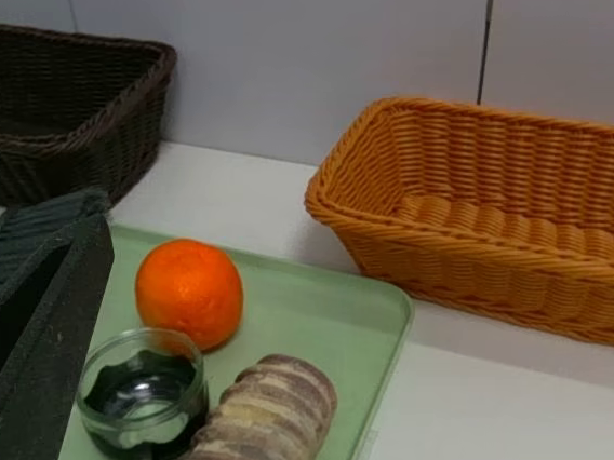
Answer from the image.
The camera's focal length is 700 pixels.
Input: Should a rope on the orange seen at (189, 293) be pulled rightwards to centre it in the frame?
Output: yes
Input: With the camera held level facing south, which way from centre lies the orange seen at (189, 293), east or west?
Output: east
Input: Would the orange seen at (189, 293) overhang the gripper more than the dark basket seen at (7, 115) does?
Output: no
